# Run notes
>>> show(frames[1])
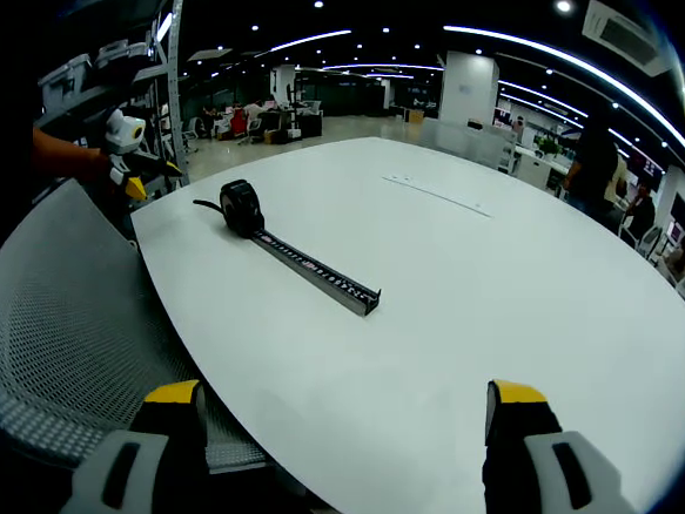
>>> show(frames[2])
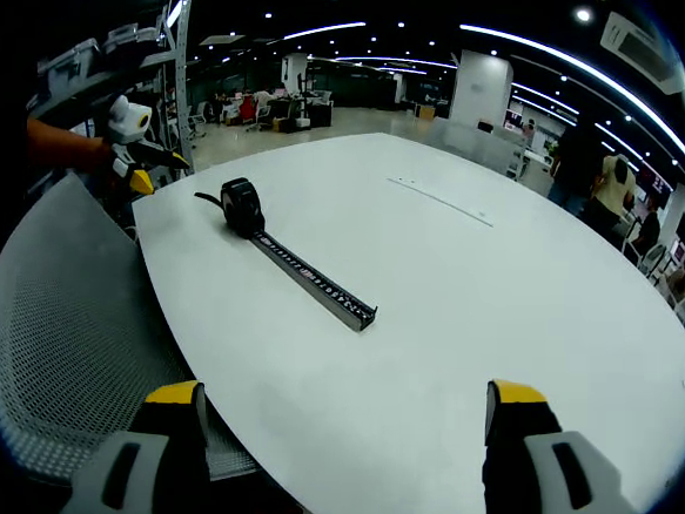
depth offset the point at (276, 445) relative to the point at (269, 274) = -16.4cm.
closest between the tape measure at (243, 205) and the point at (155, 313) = The point at (155, 313).
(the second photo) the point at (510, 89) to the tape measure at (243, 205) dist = 683.5cm.
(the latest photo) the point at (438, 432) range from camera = 17.5cm.
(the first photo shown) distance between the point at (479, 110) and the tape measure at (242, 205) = 642.1cm.
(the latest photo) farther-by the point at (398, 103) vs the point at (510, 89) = 181.4cm.
